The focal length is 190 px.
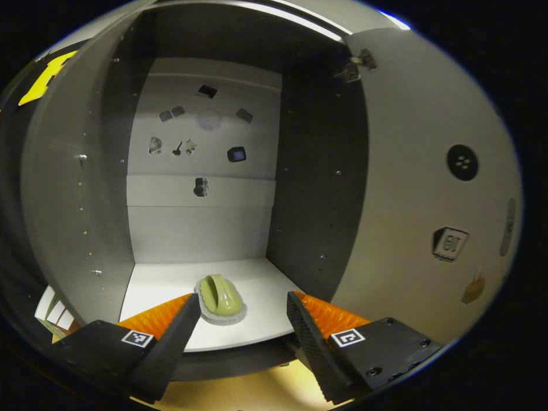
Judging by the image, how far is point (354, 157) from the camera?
0.832ft

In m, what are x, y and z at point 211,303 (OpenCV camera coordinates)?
(-0.096, 0.183, 0.252)

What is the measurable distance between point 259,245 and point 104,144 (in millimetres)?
445

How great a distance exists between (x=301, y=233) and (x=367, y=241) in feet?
0.527

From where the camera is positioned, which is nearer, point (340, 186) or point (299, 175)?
point (340, 186)

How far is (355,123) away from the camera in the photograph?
0.794 ft

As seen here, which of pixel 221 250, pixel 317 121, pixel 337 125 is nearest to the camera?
pixel 337 125

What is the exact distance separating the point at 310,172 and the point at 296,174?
4.7 centimetres

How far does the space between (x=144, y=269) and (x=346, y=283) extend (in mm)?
409

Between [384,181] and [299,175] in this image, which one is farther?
[299,175]

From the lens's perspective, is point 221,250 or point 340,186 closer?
point 340,186

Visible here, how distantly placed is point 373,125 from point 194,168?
365 mm

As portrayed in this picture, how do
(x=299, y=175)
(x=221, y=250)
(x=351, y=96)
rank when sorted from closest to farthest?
(x=351, y=96) < (x=299, y=175) < (x=221, y=250)

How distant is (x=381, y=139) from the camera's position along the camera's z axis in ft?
0.678

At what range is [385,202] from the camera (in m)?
0.210

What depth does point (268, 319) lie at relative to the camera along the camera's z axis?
0.251m

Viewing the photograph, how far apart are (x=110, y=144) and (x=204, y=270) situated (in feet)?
1.182

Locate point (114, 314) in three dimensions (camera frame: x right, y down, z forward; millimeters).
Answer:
(-223, 186, 149)

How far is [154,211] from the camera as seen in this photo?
1.143 ft

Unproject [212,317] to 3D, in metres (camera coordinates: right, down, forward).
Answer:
(-0.085, 0.196, 0.225)

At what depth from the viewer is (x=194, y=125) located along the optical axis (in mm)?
365

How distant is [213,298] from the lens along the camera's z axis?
10.35 inches

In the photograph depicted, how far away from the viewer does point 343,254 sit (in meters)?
0.268
